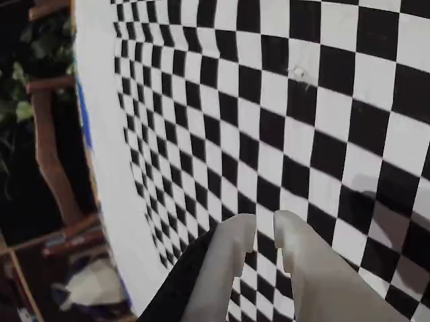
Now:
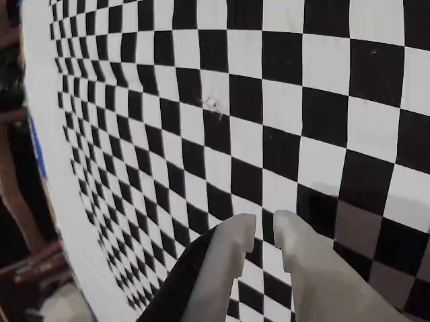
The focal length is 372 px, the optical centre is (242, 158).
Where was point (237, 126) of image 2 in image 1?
[325, 97]
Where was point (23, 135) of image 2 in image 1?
[65, 104]
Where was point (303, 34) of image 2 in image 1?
[400, 13]
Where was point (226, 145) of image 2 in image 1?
[311, 116]
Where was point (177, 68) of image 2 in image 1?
[262, 36]
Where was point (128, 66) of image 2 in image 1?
[204, 31]
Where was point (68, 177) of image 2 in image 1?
[119, 146]
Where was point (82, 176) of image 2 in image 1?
[135, 145]
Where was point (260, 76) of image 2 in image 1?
[353, 50]
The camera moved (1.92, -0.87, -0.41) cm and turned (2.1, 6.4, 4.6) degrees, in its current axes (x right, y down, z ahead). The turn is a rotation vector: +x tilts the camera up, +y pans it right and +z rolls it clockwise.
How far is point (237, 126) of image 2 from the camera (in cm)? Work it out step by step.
Match in image 1: (325, 97)
Lens distortion: small
Corrected for the turn = (325, 97) rotated by (-2.1, -6.4, -4.6) degrees = (278, 107)
Parallax in x = 278 - 237 = 41 px
Pixels from centre = 278 - 242 = 36 px
Depth = (focal length · move right - pixels from centre · move ahead) / parallax = (372 · 1.92 - 36 · (-0.41)) / 41 = (714.24 - (-14.76)) / 41 = 729 / 41 = 17.8 cm
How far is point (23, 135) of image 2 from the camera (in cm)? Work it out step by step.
Match in image 1: (65, 104)
Lens distortion: too large to triangulate
Depth by eye ≈ 85.8 cm
